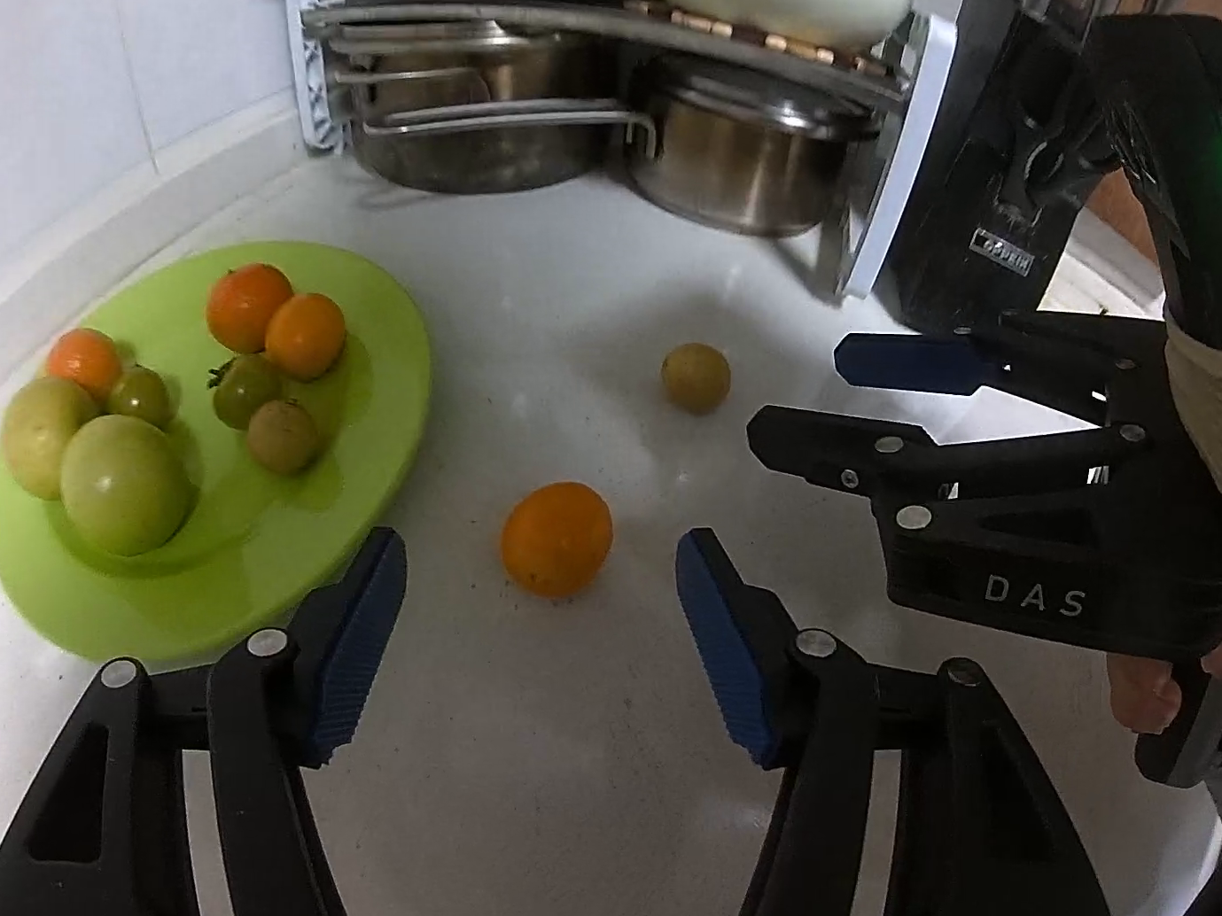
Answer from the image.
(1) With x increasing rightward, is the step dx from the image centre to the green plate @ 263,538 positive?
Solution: no
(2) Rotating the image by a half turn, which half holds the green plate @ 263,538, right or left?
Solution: right
